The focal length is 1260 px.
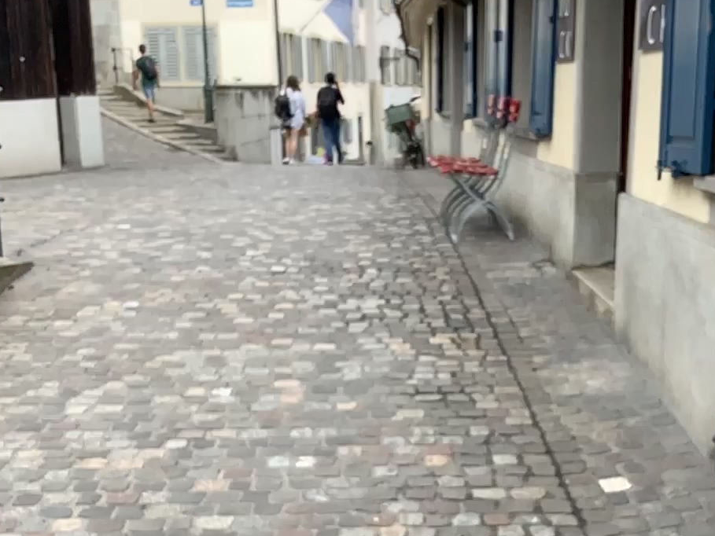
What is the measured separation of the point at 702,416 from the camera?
405 centimetres

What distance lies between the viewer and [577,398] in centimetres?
481

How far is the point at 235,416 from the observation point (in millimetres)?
4642

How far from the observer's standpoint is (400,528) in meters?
3.60

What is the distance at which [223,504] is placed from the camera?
3796 mm

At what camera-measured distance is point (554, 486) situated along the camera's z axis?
3.90m

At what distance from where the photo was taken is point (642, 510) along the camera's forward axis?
3.66 m
